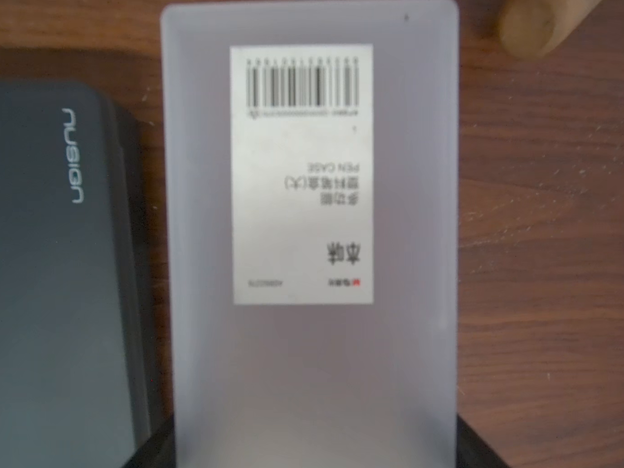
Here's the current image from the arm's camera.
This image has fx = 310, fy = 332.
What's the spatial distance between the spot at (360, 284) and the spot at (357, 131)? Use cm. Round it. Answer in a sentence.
The Euclidean distance from the spot at (360, 284) to the spot at (357, 131) measures 3 centimeters.
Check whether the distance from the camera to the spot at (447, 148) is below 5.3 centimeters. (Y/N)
N.
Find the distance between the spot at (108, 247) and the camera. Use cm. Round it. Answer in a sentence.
The estimated depth of the spot at (108, 247) from the camera is 10 centimeters.
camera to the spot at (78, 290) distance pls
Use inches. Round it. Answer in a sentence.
In camera coordinates, the spot at (78, 290) has a depth of 4 inches.
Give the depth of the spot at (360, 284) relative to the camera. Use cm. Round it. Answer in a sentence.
From the lens, the spot at (360, 284) is about 7 centimeters away.
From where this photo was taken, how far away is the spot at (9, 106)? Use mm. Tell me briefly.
The spot at (9, 106) is at a depth of 95 millimeters.
